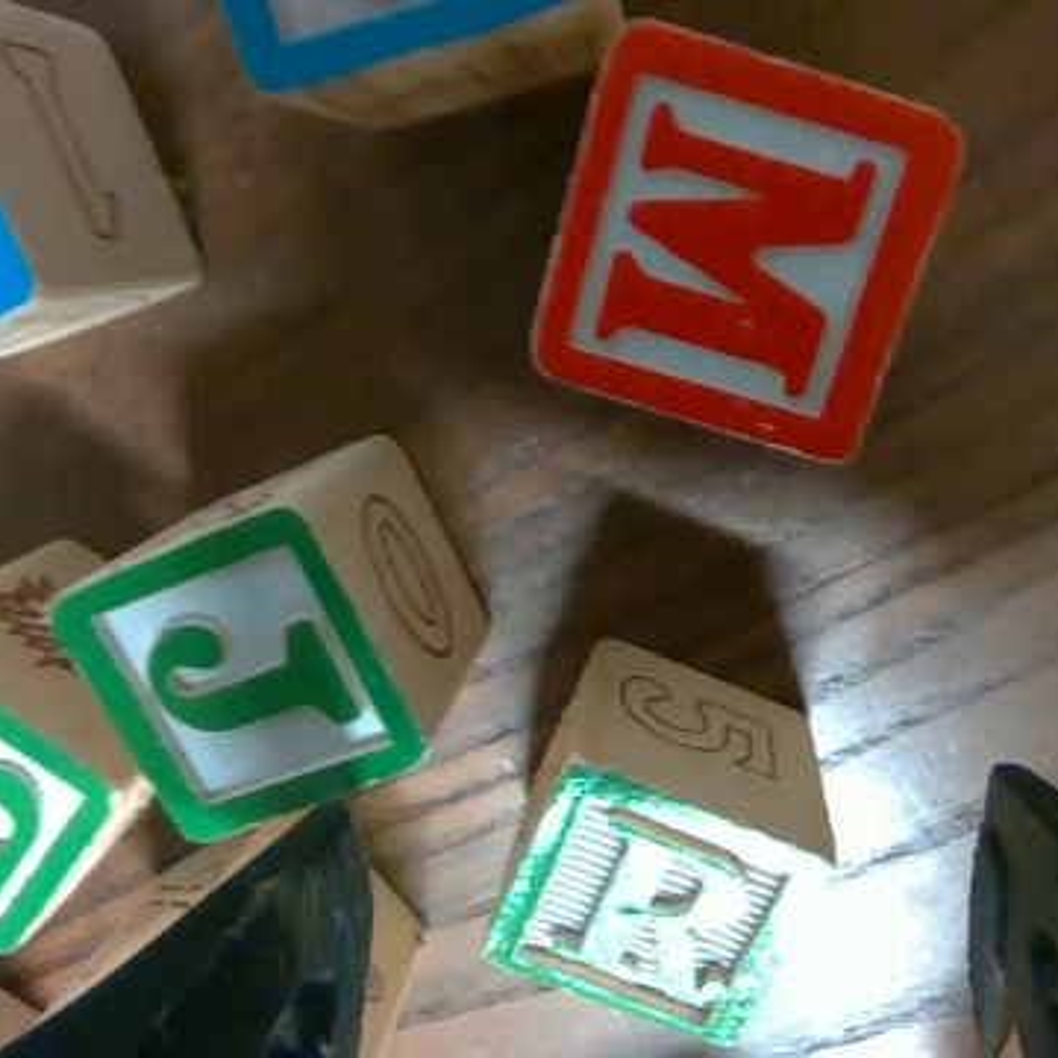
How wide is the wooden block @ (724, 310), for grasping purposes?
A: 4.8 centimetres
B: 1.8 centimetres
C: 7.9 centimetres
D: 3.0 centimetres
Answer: D: 3.0 centimetres
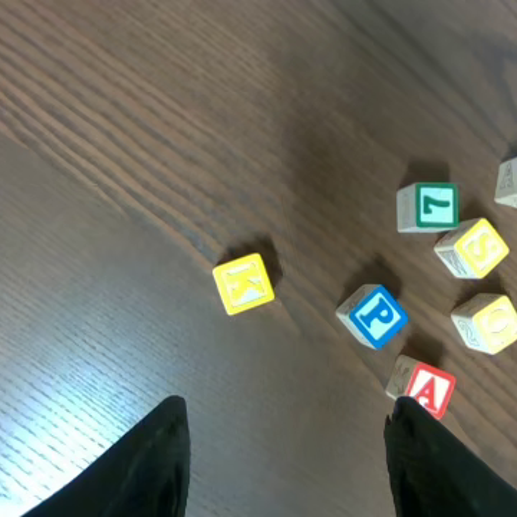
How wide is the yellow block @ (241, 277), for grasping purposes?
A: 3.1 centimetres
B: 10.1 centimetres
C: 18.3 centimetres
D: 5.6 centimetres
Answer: A: 3.1 centimetres
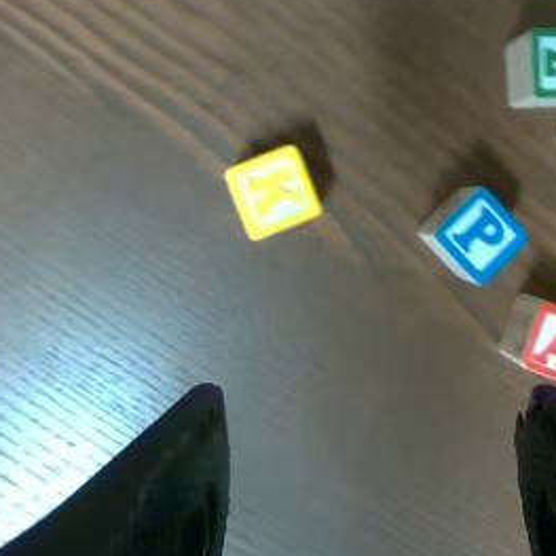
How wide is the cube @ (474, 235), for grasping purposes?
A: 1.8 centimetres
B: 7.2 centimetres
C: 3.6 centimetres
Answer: C: 3.6 centimetres
